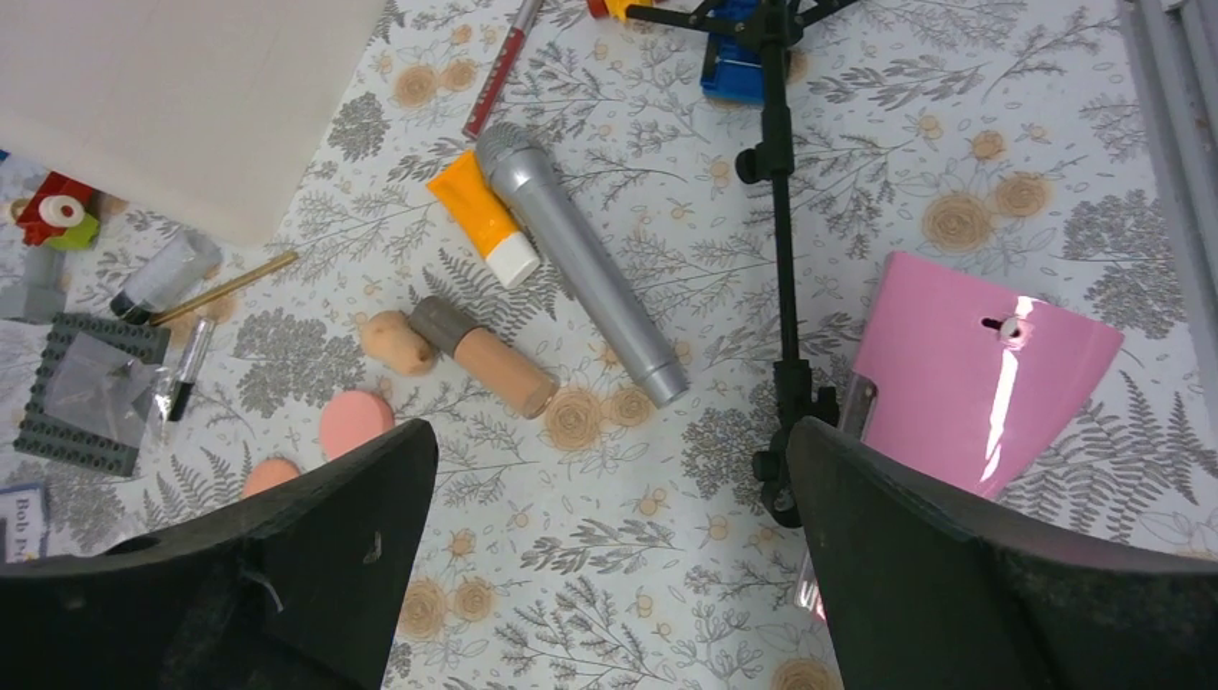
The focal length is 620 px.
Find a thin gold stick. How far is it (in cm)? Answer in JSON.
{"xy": [285, 258], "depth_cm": 51.5}
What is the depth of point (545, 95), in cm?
48.4
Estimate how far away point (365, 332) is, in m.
0.444
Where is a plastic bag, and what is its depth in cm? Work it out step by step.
Position in the image: (104, 387)
Edge pixels: (87, 430), (121, 351)
Span in pixels = √((121 - 87)² + (430 - 351)²) = 86 px
Actual span ≈ 7.2 cm
Distance = focal length · actual span / span in pixels = 620 · 7.2 / 86 = 51.9 cm
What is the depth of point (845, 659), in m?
0.114
